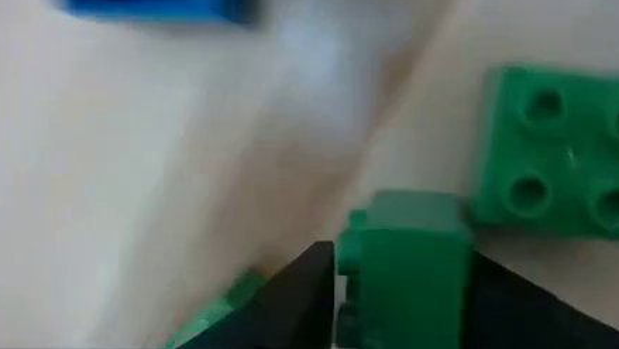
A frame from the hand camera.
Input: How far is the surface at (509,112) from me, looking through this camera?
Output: ~8.6 centimeters
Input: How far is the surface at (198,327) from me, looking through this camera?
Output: ~11.1 centimeters
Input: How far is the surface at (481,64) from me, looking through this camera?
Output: ~10.3 centimeters
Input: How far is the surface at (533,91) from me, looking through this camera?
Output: ~8.4 centimeters
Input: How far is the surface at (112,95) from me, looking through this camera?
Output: ~12.2 centimeters
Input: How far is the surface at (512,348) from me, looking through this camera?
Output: ~6.6 centimeters
